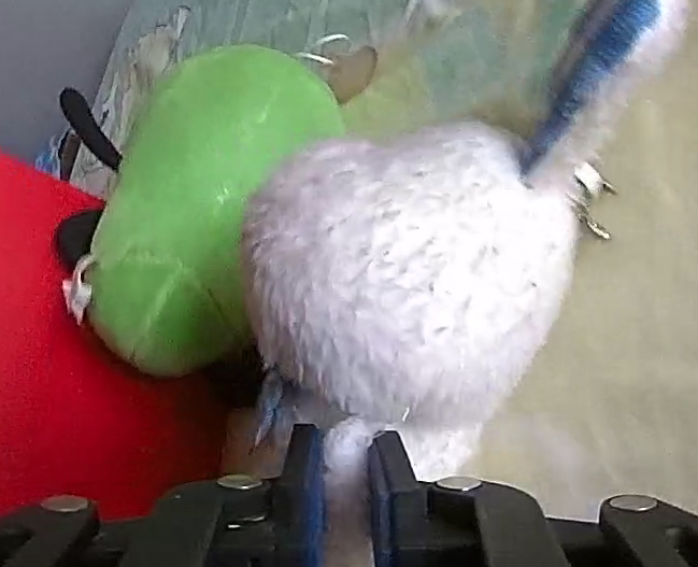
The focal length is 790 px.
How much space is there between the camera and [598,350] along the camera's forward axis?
0.587 feet

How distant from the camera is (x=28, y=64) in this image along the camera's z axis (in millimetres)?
774

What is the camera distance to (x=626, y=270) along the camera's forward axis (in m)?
0.180

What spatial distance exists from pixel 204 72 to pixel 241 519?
0.199 meters

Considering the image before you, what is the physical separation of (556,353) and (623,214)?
1.47 inches

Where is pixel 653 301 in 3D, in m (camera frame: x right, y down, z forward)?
(0.068, 0.004, 0.170)

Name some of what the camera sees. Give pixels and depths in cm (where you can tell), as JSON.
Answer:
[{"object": "red box", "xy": [1, 368], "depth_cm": 24.2}, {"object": "white plush rabbit", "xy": [409, 260]}]

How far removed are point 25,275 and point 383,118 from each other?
0.138 m

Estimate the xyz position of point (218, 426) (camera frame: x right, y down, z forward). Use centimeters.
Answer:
(-4.8, 5.4, 29.3)

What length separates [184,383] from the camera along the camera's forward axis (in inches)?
11.34

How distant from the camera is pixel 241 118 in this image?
0.823 ft

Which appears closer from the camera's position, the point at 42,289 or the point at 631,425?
the point at 631,425

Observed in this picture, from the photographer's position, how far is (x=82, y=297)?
0.747ft

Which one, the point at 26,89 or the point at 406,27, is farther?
the point at 26,89

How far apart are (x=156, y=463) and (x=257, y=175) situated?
0.109 m

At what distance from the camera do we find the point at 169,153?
0.809 ft

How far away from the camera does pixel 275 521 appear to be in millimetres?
95
